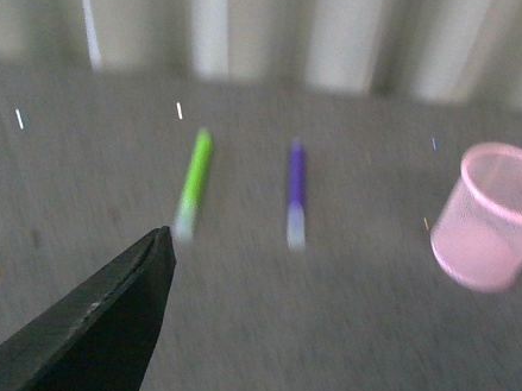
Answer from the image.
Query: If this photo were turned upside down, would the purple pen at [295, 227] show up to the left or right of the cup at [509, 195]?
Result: right
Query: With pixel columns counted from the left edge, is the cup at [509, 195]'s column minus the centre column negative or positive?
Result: positive
